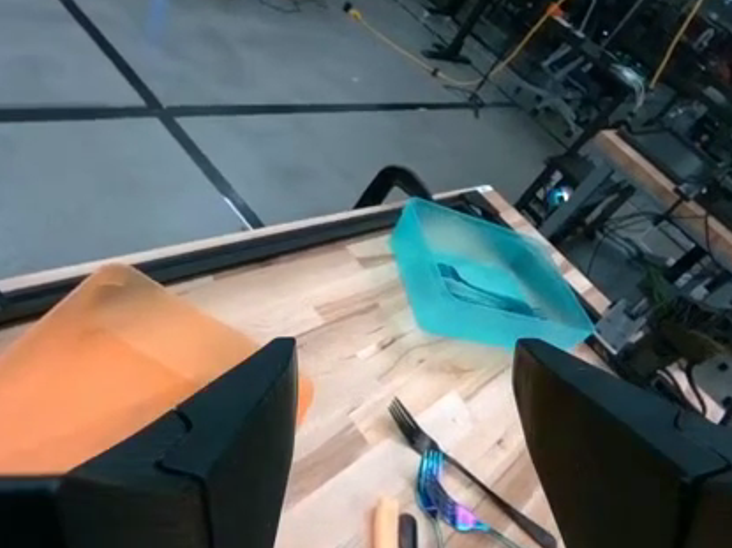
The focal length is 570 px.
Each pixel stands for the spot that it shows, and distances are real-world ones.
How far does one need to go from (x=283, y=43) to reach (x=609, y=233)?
2.05 meters

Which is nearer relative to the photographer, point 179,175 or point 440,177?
point 179,175

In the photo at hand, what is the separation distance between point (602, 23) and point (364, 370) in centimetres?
429.8

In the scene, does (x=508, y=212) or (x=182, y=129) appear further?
(x=182, y=129)

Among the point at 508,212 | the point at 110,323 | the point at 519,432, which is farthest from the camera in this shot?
the point at 508,212

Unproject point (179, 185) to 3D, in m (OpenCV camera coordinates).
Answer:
(-0.634, -0.299, 1.919)

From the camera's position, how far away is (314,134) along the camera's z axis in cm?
267.0

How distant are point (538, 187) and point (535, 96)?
2545 millimetres

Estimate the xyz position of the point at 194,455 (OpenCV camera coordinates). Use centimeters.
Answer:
(-1.9, 2.0, 6.2)

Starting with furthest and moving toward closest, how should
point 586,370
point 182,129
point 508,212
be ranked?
1. point 182,129
2. point 508,212
3. point 586,370

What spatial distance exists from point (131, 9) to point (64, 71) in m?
0.76

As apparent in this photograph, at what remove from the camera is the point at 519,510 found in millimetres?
542

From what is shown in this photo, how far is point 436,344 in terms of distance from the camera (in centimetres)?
65.4

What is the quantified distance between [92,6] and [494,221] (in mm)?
2339

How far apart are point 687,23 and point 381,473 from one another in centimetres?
428.7

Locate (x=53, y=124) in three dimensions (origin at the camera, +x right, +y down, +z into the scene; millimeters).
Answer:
(-1013, -486, 1814)

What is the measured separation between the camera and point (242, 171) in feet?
7.12

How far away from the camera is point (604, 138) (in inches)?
76.57

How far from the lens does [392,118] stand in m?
3.27

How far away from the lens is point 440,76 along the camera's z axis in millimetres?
4253

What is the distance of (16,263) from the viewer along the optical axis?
1.39 m

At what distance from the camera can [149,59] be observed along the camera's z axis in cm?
238.3

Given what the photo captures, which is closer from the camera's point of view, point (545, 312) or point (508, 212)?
point (545, 312)
